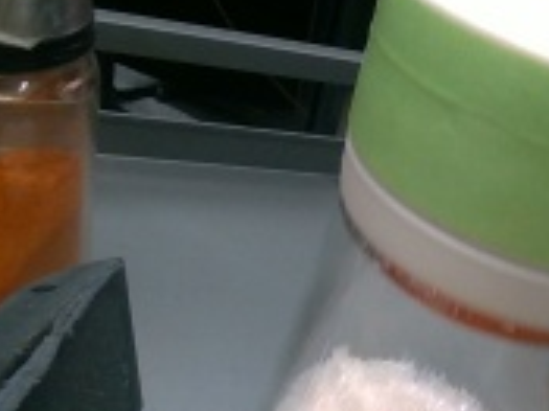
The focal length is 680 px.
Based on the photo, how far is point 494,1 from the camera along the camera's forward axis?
80 millimetres

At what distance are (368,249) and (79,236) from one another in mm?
111

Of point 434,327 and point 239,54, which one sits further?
point 239,54

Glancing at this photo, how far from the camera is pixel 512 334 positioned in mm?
87

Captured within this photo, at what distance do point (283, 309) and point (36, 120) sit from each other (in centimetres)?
11.2

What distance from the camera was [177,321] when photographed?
227mm

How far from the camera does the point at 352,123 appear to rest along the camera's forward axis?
0.10m

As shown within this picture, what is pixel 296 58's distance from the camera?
30.5 centimetres

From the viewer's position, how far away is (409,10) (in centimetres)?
8.0

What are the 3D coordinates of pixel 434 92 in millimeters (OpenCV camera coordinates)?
(19, -13, 78)

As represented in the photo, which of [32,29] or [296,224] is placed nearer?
[32,29]

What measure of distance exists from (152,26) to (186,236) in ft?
0.26

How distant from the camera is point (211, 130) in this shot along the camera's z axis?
0.30 meters

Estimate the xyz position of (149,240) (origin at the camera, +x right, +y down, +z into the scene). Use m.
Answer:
(-0.044, 0.013, 0.257)

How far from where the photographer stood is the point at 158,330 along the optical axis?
22.3cm

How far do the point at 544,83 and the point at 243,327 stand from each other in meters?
0.17

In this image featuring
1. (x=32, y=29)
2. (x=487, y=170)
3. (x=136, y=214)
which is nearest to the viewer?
(x=487, y=170)

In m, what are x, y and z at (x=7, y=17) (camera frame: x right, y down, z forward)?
(-0.049, -0.035, 0.140)

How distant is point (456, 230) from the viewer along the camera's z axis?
0.269 feet

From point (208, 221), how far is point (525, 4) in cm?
19.9

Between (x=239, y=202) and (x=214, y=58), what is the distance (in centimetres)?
5.8

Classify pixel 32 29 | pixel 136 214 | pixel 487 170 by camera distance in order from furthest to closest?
pixel 136 214 > pixel 32 29 > pixel 487 170

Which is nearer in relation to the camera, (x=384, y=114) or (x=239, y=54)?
(x=384, y=114)
